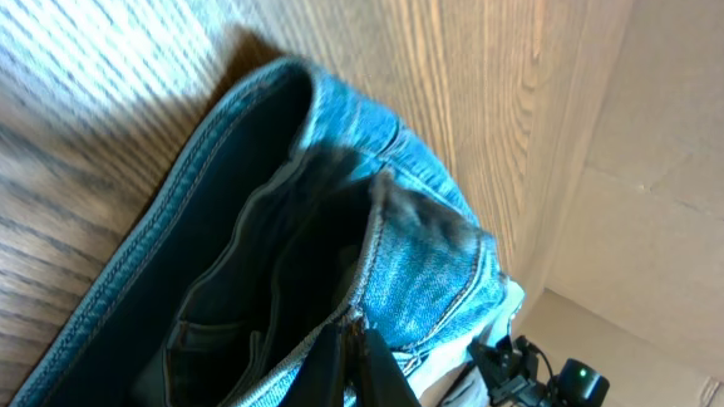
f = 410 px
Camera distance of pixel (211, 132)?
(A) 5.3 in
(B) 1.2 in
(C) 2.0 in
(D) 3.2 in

A

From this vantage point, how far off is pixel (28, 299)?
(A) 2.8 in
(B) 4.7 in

B

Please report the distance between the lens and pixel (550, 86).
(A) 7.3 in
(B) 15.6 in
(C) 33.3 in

B

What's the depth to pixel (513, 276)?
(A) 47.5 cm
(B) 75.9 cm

B

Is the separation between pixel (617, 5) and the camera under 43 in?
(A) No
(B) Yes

B

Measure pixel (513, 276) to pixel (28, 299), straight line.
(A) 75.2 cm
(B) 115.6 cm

A

